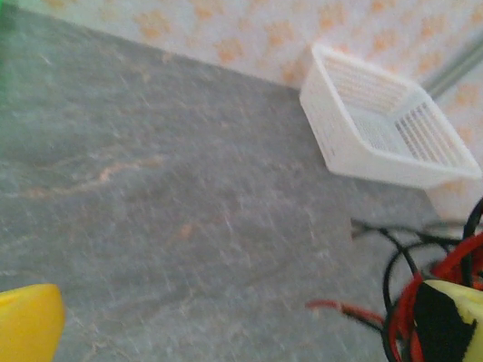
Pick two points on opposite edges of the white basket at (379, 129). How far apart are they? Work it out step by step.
Physical span ≈ 36.5 cm
Edges: (301, 99), (477, 164)
Apparent span = √((477 − 301)² + (164 − 99)²) = 188 px
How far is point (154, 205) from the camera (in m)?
0.419
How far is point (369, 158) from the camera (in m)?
0.550
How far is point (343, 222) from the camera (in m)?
0.563
